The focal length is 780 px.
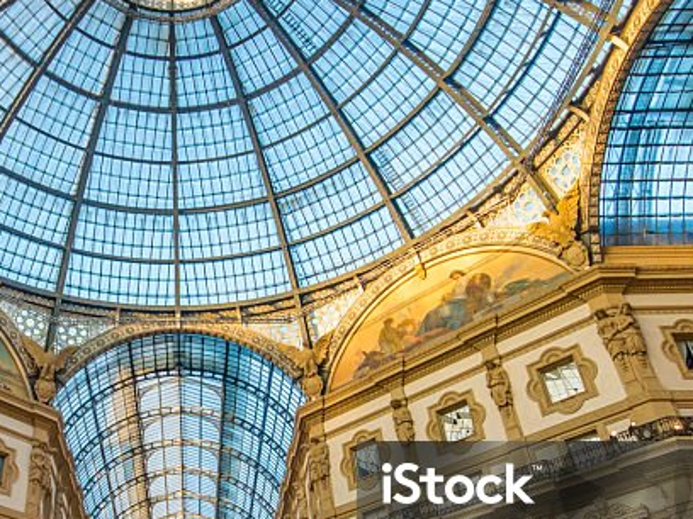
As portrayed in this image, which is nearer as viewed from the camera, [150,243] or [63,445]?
[63,445]

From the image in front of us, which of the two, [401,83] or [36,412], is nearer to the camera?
[36,412]

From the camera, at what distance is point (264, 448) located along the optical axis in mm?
53456

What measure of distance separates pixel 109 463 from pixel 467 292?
3148 centimetres

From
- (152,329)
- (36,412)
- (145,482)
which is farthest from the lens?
(145,482)

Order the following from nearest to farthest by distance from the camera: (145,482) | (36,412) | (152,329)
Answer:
1. (36,412)
2. (152,329)
3. (145,482)

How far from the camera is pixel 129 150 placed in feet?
140

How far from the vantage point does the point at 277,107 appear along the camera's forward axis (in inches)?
1708

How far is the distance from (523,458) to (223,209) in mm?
21733

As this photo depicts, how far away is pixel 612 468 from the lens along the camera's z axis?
89.9 feet

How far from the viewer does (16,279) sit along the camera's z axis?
3809cm

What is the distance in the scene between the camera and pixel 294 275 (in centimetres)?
4209

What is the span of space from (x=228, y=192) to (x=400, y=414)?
17069 millimetres

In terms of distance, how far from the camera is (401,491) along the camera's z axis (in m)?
31.8

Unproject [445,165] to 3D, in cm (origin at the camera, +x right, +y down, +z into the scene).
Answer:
(443, -448, 4048)

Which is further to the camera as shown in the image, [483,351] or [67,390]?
[67,390]

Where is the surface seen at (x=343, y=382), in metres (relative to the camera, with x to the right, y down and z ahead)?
(-0.35, 5.88, 37.27)

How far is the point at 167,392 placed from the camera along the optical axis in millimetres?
49741

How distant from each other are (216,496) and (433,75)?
40.3m

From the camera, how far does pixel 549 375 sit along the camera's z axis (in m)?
32.1

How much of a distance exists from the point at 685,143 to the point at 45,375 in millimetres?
30202

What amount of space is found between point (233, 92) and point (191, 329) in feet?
43.7

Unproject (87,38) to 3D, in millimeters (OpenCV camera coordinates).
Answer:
(-13825, -11717, 40373)
